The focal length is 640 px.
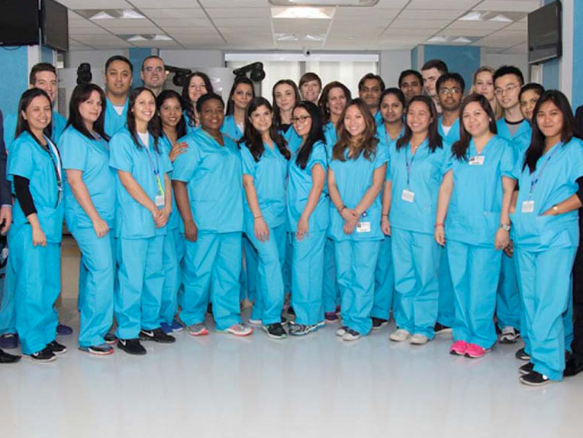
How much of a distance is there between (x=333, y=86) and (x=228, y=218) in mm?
1196

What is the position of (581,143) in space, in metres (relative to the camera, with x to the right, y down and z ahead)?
(1.45, -0.38, 3.15)

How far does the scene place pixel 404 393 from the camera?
319cm

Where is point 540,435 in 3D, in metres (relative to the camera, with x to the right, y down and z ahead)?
(1.07, 0.92, 2.72)

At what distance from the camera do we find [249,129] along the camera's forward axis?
410cm

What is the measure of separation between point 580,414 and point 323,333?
172 centimetres

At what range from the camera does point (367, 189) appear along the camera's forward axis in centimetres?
400

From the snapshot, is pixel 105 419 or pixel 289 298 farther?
pixel 289 298

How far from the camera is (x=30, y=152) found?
143 inches

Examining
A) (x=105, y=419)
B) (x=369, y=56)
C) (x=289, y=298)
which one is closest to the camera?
(x=105, y=419)

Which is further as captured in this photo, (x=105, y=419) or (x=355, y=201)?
(x=355, y=201)

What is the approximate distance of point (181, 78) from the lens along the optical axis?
6.20 meters

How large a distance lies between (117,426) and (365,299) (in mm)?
1771

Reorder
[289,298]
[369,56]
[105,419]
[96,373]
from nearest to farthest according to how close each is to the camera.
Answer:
[105,419]
[96,373]
[289,298]
[369,56]

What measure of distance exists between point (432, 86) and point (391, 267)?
1.47 m

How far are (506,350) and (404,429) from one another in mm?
1366

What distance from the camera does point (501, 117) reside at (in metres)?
4.35

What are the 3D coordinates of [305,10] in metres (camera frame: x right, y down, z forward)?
(0.17, -2.48, 7.61)

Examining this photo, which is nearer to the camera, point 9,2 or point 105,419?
point 105,419

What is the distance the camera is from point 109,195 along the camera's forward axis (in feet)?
12.4

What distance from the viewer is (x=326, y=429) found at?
2786mm

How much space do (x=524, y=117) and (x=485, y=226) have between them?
82cm

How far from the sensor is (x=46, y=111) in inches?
146
